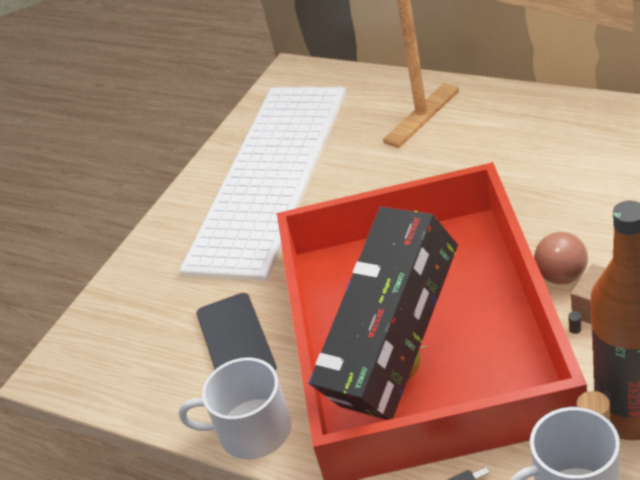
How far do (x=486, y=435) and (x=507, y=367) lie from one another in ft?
0.397

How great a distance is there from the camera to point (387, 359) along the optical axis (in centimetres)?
117.3

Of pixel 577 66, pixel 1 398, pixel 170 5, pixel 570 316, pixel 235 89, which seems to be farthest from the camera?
pixel 170 5

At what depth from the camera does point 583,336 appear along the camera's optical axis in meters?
1.300

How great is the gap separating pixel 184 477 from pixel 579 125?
114.7 cm

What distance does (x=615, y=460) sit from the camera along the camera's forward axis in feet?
3.440

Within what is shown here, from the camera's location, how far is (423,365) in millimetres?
1311

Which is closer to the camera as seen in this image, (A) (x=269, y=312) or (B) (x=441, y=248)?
(B) (x=441, y=248)

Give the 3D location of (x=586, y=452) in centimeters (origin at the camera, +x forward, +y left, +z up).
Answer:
(113.8, -28.0, -22.3)

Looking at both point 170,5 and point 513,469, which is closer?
point 513,469

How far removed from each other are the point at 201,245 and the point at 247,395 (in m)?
0.295

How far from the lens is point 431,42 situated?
173.5 centimetres

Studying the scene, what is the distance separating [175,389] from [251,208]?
12.77 inches

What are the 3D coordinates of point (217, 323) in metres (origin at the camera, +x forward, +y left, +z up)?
(1.424, 0.135, -0.110)

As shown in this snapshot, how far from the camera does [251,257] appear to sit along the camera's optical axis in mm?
1494

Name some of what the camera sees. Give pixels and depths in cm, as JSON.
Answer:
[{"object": "phone", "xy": [233, 331], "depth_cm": 140.7}, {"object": "mug", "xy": [243, 397], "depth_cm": 131.4}]

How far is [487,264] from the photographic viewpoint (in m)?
1.416

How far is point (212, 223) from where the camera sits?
1564mm
